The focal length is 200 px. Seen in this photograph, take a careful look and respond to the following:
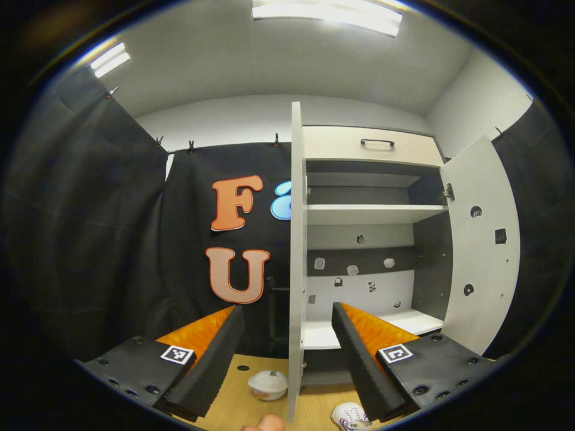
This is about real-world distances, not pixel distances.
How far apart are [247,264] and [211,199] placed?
0.383 m

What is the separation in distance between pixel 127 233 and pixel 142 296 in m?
0.281

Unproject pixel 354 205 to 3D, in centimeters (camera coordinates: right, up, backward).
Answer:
(17.8, 3.2, -48.3)

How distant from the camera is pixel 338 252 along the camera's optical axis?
715mm

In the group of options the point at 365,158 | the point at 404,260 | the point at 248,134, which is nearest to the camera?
the point at 365,158

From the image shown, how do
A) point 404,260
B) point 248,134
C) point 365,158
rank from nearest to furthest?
point 365,158 < point 404,260 < point 248,134

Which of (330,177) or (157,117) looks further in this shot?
(157,117)

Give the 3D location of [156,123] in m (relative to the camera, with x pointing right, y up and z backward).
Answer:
(-1.577, 1.270, -1.653)

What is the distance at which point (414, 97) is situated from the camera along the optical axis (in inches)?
55.47

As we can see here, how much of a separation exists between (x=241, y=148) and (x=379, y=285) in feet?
3.335

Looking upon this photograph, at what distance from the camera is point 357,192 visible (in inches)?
28.29

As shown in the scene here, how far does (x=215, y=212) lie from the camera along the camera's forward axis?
2.717 ft

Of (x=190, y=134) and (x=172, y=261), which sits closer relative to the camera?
(x=172, y=261)

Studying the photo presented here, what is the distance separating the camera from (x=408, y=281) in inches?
26.63

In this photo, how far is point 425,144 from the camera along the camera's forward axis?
0.492m

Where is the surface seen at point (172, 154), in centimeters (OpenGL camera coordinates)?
(-68.7, 41.7, -94.8)

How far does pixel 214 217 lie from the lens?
2.688ft

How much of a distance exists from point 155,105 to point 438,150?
2.815m

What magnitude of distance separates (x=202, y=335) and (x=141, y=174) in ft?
2.891

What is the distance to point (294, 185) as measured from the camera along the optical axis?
246mm

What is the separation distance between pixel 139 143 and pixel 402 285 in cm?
141.6

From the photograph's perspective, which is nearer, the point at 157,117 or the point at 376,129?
the point at 376,129

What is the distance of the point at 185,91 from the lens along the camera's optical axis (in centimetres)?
152.6
